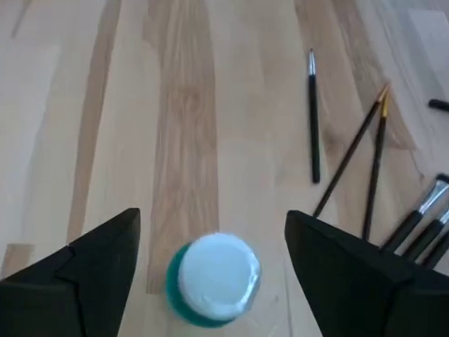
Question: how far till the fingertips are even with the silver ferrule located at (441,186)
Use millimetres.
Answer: Approximately 120 mm.

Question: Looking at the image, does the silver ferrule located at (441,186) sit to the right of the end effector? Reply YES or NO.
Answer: YES

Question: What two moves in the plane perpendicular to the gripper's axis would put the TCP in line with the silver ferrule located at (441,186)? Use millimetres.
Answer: Right by 189 mm; down by 39 mm.

